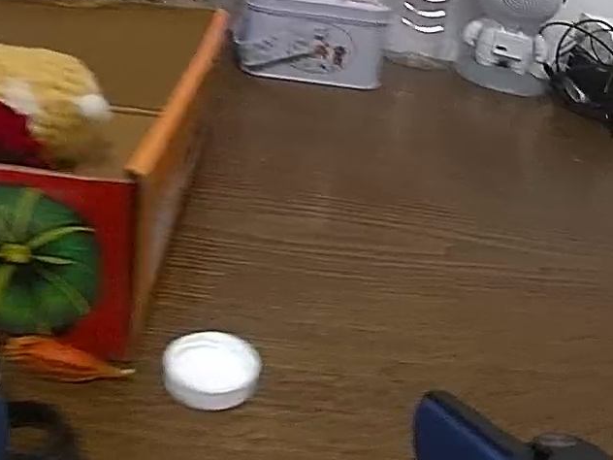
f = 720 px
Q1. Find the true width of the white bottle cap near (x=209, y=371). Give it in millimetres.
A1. approx. 31 mm

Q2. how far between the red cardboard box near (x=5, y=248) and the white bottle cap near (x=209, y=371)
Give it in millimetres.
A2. approx. 75 mm

